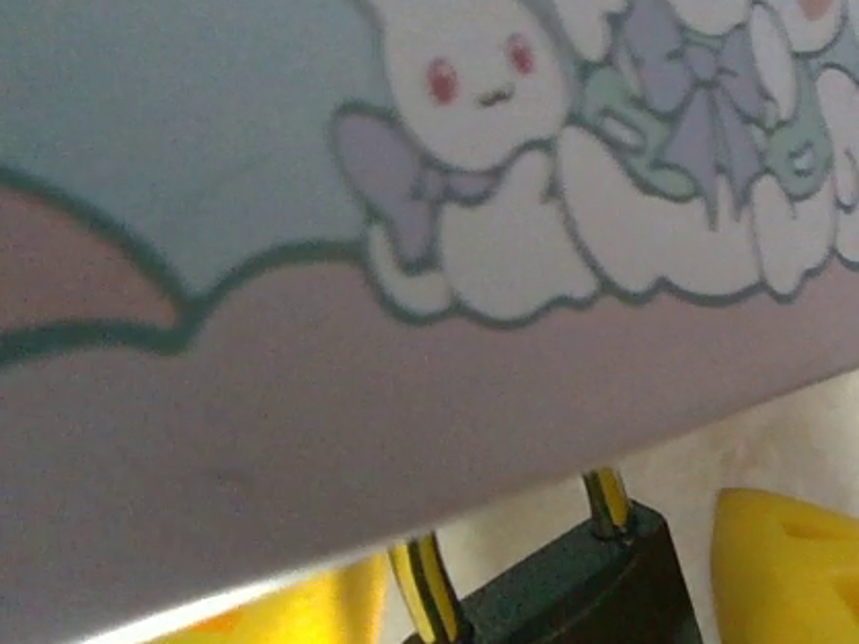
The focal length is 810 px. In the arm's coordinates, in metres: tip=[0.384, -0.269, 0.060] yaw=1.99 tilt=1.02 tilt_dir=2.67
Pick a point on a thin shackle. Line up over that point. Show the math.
Thin shackle: at (428, 583)
Spot straight below the gripper: (548, 526)
Error right in the picture ≈ -0.018 m
Error up in the picture ≈ -0.002 m
Picture right, in the arm's axes = (cos(yaw), sin(yaw)) = (cos(1.99), sin(1.99)) = (-0.407, 0.913)
Picture up, in the arm's axes = (-sin(yaw), cos(yaw)) = (-0.913, -0.407)
Move = error right × picture right + error up × picture up = -0.018 × (-0.407, 0.913) + (-0.002) × (-0.913, -0.407) = (0.009, -0.016) m
Target = tip + move = (0.384, -0.269) + (0.009, -0.016) = (0.393, -0.285) m
Distance to move = √(0.009² + (-0.016)²) = 0.018 m
Already lined up (within 0.02 m)? 0.018 < 0.02, so yes
